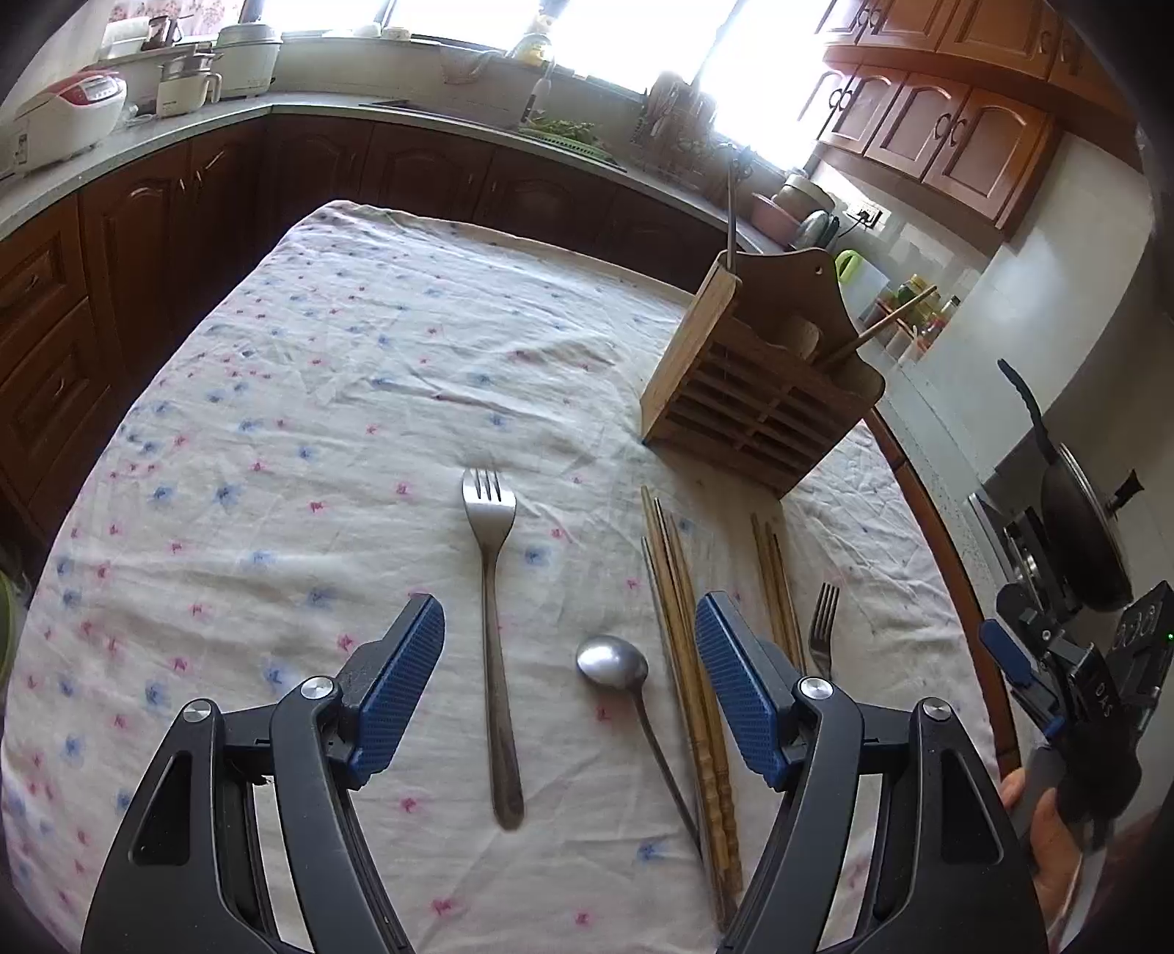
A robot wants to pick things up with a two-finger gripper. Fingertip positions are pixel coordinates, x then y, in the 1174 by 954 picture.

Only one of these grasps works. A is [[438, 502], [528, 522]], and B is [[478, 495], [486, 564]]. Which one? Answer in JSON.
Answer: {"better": "A", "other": "slips"}

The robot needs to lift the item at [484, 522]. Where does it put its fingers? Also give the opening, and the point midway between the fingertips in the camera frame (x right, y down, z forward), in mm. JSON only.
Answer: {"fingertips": [[438, 511], [529, 526]], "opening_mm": 49, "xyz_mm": [-42, 20, 234]}

